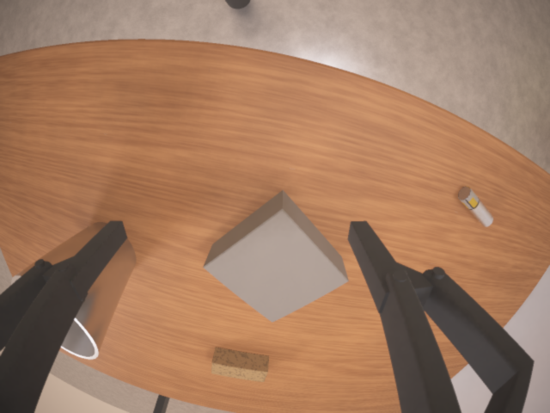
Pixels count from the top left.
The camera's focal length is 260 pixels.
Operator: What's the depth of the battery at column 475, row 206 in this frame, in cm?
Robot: 17.6
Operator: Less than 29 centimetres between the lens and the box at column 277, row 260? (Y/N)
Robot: Y
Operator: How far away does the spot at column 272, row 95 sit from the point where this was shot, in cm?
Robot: 16.3
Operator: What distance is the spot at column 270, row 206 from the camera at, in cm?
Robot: 18.2
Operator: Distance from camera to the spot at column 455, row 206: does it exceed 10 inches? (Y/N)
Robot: N
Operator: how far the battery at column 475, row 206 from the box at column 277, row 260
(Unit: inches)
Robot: 6.9
